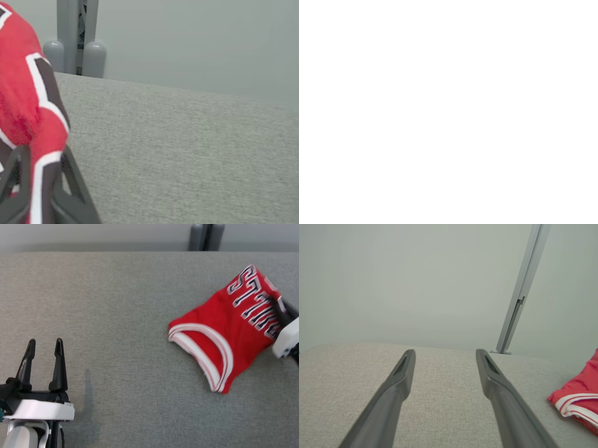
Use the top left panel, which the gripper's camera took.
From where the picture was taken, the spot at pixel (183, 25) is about 555 mm away.
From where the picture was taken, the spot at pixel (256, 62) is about 602 mm away.
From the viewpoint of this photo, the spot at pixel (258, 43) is 577 mm away.
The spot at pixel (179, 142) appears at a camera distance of 268 mm.
